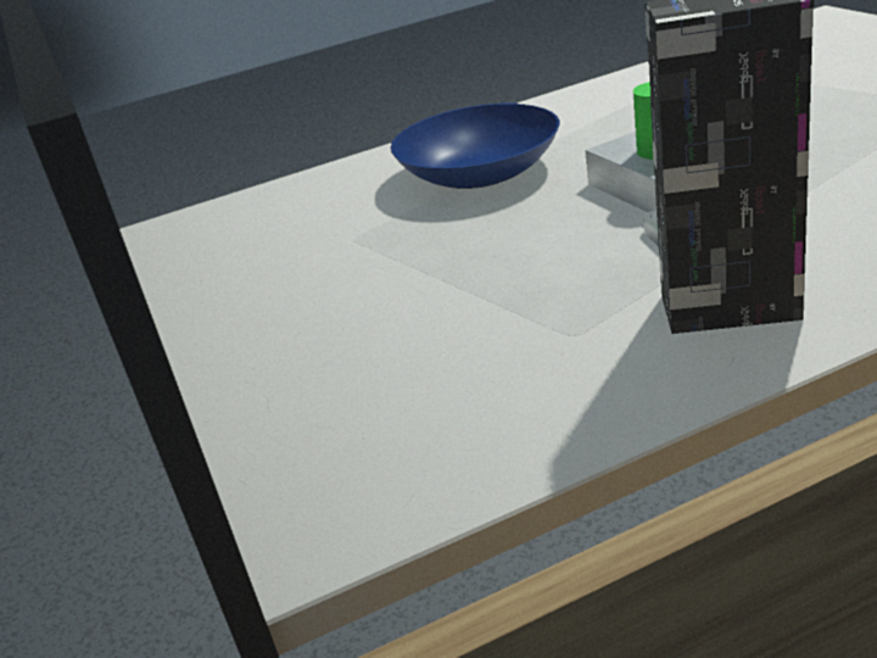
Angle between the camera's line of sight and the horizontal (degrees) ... 31°
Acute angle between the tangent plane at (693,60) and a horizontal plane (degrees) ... 90°
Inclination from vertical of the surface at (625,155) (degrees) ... 90°
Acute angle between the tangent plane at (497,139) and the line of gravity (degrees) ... 54°
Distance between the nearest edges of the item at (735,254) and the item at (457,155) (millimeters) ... 260mm
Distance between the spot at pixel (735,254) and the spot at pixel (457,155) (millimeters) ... 486mm
